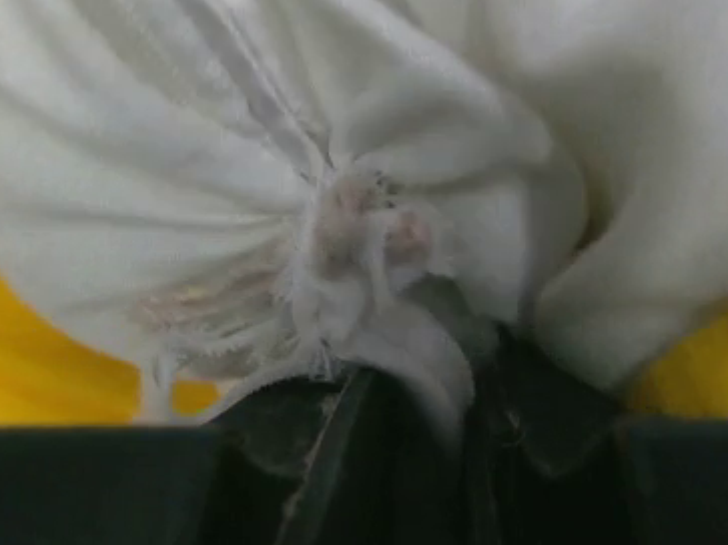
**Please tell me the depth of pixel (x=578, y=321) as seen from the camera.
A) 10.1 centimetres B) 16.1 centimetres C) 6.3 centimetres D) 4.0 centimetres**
A) 10.1 centimetres

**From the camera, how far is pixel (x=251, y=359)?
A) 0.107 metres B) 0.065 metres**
A) 0.107 metres

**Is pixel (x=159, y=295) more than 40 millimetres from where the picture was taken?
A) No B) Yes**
B) Yes

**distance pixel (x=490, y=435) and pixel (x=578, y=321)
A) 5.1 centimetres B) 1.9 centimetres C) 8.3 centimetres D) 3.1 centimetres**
D) 3.1 centimetres

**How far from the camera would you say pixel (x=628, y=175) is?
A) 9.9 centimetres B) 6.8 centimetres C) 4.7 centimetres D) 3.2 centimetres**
A) 9.9 centimetres

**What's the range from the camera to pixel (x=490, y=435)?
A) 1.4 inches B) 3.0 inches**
B) 3.0 inches

